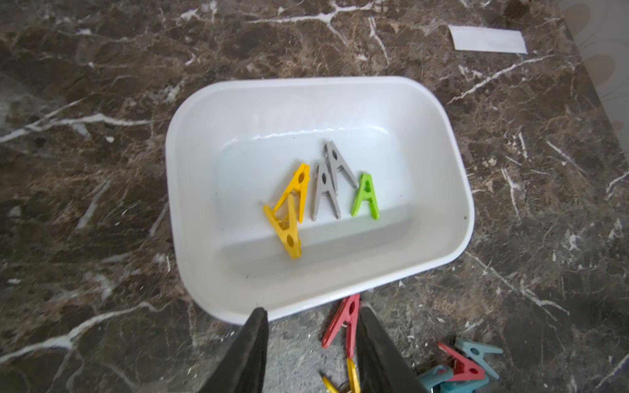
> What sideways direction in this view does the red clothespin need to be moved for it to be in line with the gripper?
left
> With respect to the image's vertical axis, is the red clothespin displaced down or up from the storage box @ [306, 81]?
down
